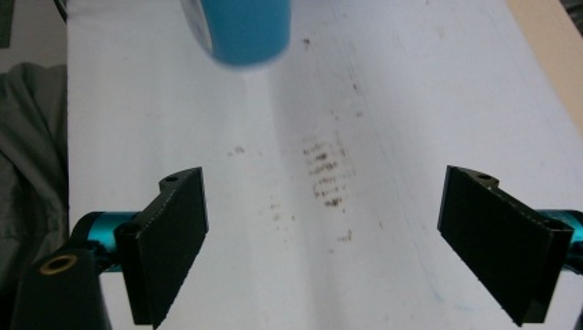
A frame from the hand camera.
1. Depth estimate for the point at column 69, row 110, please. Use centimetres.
about 30.4 cm
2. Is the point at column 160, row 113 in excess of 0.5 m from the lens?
no
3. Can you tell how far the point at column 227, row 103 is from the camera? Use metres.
about 0.308 m
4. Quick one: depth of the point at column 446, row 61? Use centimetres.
about 32.9 cm
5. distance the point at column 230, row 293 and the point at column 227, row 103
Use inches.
about 7.1 in
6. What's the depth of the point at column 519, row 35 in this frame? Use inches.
about 13.4 in
